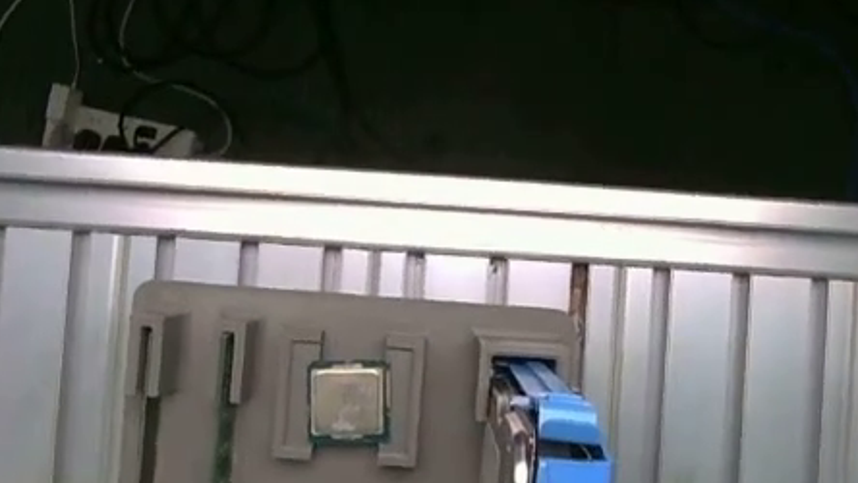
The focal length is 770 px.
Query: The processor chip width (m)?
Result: Just about 0.035 metres.
